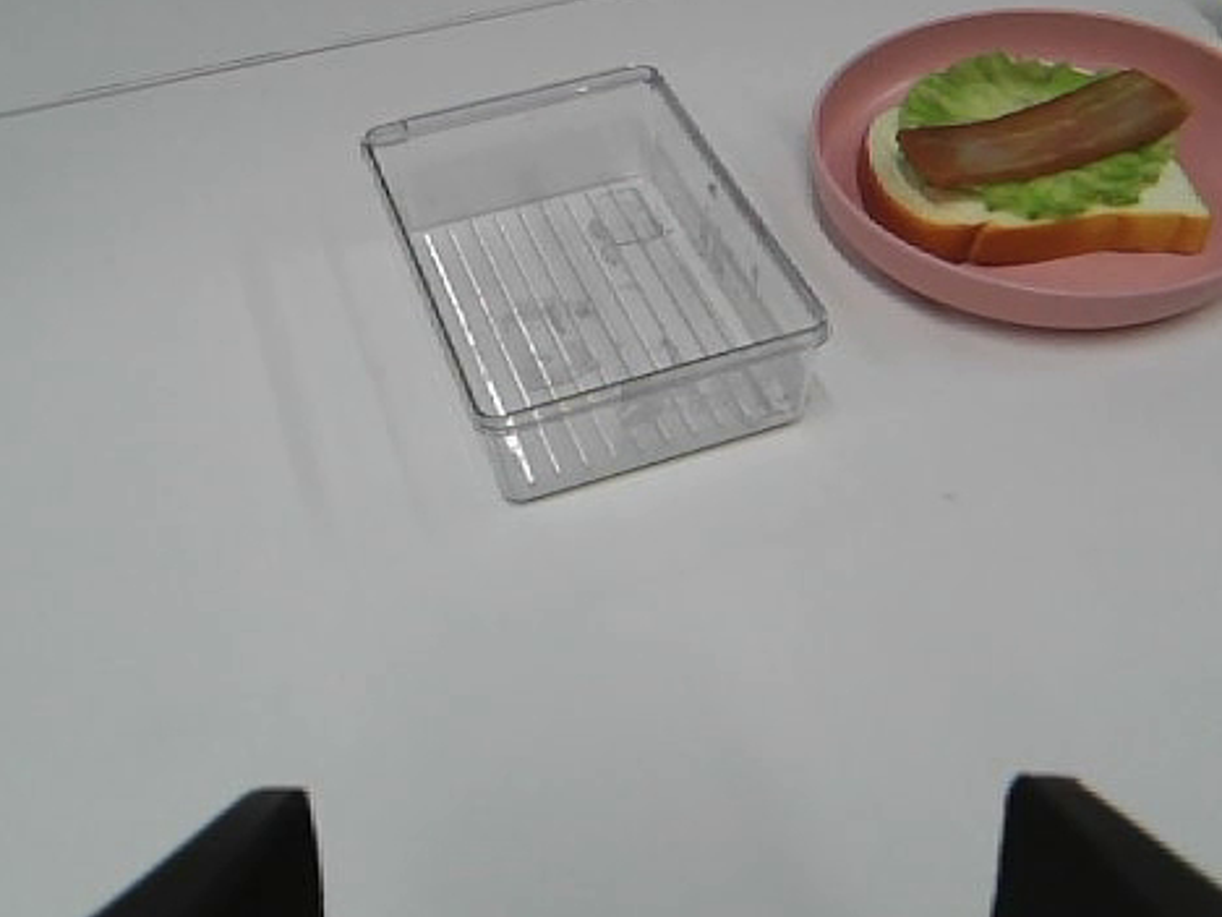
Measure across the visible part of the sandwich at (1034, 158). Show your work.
True span ≈ 13.1 cm
Endpoints: (860, 158), (1173, 158)
Span in the image = 1173 - 860 = 313 px
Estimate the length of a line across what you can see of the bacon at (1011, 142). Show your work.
True span ≈ 12.4 cm
Endpoints: (914, 169), (1181, 96)
Span in the image = sqrt((1181 - 914)^2 + (169 - 96)^2) = 277 px
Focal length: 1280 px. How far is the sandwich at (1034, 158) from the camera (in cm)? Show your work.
Distance = focal length * true span / span in the image = 1280 * 13.1 / 313 = 53.6 cm
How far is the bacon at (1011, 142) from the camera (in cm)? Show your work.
Distance = focal length * true span / span in the image = 1280 * 12.4 / 277 = 57.3 cm
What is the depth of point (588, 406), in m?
0.446
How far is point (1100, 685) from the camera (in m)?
0.418
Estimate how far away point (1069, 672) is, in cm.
42.2
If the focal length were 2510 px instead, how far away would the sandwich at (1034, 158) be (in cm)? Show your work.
Distance = focal length * true span / span in the image = 2510 * 13.1 / 313 = 105.1 cm
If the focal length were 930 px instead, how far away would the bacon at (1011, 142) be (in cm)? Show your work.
Distance = focal length * true span / span in the image = 930 * 12.4 / 277 = 41.6 cm
